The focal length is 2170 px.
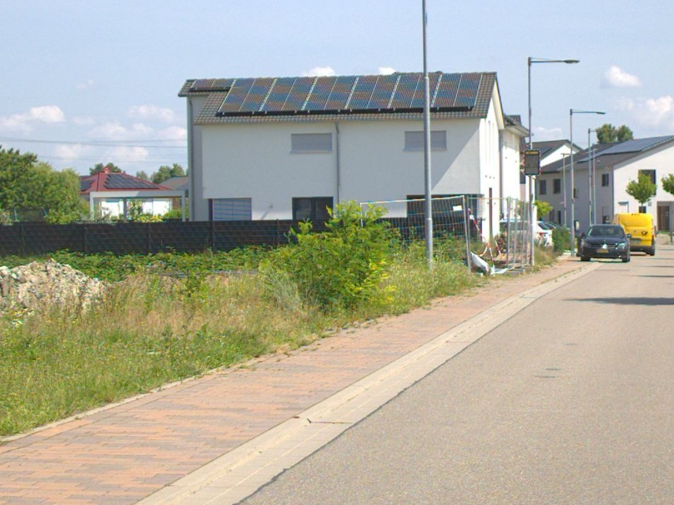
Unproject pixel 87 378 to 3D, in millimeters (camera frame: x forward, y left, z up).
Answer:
(18647, 2149, -1074)

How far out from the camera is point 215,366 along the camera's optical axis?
20.8m

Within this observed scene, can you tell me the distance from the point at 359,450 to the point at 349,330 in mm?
12933

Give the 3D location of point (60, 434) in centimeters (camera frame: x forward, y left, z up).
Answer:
(1488, 190, -124)

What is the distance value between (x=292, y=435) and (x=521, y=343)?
35.2ft

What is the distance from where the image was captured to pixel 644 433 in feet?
51.0

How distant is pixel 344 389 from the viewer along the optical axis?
1843cm

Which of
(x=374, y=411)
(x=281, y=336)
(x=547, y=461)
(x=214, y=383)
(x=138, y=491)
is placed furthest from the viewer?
(x=281, y=336)

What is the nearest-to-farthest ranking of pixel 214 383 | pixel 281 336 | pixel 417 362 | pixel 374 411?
pixel 374 411
pixel 214 383
pixel 417 362
pixel 281 336

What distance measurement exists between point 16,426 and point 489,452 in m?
3.23

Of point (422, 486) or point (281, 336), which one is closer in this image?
point (422, 486)

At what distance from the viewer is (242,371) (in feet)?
68.8

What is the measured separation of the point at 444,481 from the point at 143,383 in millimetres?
5935

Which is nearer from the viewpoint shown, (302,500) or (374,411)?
(302,500)

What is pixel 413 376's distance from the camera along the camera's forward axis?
2024 cm

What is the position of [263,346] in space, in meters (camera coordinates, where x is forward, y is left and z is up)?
(22.84, 0.77, -0.98)

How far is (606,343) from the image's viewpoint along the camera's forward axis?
83.4 ft

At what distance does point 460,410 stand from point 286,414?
152cm

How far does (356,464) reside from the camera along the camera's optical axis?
13.4 m

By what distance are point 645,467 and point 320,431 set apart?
9.30 feet

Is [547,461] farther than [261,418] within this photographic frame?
No

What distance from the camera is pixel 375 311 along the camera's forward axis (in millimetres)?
30302

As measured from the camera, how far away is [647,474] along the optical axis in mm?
13079
